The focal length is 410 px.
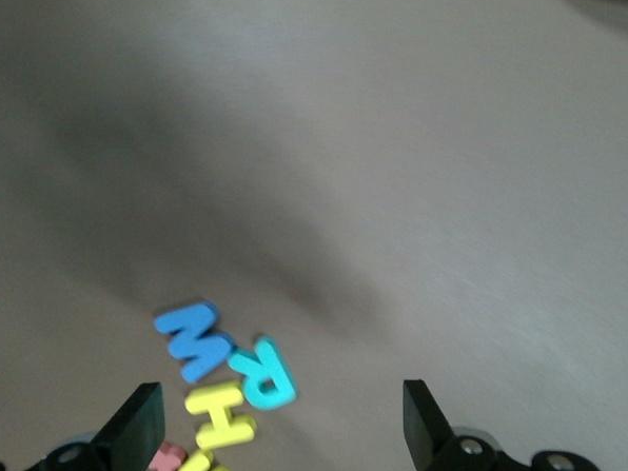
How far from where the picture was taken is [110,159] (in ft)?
0.707

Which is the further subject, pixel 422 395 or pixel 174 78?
pixel 174 78

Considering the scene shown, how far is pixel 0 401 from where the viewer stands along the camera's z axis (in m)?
0.230

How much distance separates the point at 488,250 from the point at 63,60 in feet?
0.796

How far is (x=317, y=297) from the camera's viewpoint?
0.701ft

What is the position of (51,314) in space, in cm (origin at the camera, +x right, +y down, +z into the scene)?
(-14.7, 4.4, 22.4)

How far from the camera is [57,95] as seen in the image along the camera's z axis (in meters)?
0.215

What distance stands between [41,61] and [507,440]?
31.8 centimetres

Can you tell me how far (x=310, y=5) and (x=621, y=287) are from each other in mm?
210

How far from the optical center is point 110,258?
22.0 cm

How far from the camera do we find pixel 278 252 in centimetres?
21.3

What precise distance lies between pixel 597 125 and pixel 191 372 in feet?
0.791

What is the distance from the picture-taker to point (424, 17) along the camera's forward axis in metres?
0.200

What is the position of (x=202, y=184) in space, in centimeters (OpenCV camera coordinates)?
(-5.8, -2.6, 21.3)

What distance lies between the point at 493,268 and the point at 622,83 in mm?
108

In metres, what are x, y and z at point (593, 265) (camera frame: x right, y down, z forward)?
(0.141, 0.015, 0.204)

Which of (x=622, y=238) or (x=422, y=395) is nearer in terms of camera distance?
(x=422, y=395)

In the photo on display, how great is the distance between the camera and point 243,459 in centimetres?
22.3

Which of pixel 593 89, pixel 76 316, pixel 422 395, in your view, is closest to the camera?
pixel 422 395

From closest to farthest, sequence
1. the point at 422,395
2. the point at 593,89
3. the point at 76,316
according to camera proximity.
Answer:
the point at 422,395, the point at 593,89, the point at 76,316

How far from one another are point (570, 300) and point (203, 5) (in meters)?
0.239

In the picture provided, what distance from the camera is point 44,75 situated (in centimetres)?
21.5
